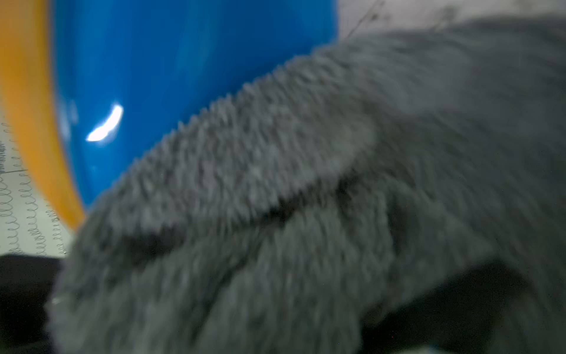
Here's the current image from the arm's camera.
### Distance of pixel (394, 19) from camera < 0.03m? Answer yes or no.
no

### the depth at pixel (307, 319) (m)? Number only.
0.071

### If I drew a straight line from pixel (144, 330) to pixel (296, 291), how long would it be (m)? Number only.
0.053

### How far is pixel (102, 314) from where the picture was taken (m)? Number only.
0.070

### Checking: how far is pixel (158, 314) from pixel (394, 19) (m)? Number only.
0.130

